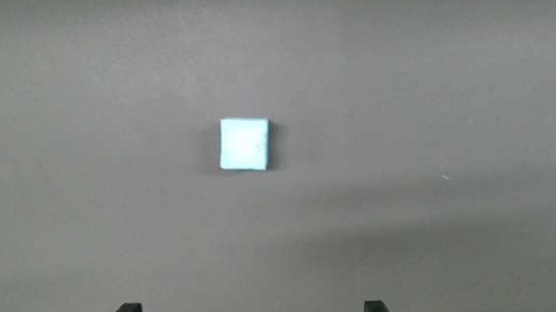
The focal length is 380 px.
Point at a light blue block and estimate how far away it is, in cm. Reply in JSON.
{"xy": [244, 135], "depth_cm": 49.6}
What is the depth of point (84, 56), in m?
0.520
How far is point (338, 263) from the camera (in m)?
0.570
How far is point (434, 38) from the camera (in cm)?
50.9
